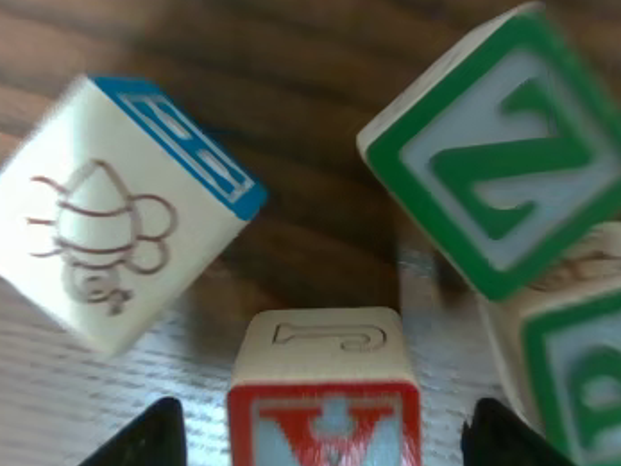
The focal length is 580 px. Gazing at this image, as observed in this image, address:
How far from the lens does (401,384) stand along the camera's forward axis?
0.279 ft

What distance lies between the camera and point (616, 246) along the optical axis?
0.10 metres

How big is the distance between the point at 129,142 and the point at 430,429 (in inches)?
3.27

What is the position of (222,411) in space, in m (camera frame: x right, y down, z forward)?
(-0.018, 0.037, 0.121)

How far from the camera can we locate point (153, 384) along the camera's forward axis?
12.0 cm

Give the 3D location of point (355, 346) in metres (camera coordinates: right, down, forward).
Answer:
(0.007, 0.019, 0.095)

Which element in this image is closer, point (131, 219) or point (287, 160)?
point (131, 219)

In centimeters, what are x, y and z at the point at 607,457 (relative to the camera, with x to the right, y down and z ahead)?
(4.5, 3.4, 8.6)

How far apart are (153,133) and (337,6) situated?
0.04m

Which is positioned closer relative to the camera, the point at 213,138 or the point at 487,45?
the point at 487,45

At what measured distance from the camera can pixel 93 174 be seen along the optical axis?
80mm

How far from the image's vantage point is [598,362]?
8.3 centimetres

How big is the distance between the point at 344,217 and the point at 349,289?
0.01m

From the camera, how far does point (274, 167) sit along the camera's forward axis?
0.11 meters

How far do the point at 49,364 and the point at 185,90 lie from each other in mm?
63

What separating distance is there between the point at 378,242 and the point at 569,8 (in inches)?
2.12

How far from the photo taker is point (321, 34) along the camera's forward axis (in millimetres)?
104

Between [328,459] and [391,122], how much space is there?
51 mm

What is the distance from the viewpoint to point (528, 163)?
77mm

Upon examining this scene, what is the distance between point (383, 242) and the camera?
0.366 ft
